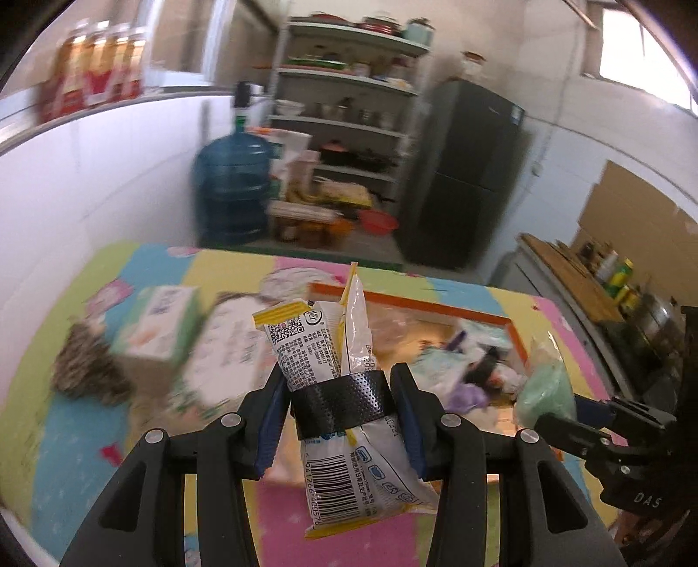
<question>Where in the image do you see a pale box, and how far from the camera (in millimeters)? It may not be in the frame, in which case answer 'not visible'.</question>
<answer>(157,323), 193 mm</answer>
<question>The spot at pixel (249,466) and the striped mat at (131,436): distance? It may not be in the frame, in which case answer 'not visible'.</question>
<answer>~215 mm</answer>
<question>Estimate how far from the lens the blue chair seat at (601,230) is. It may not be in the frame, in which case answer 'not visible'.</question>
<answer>not visible</answer>
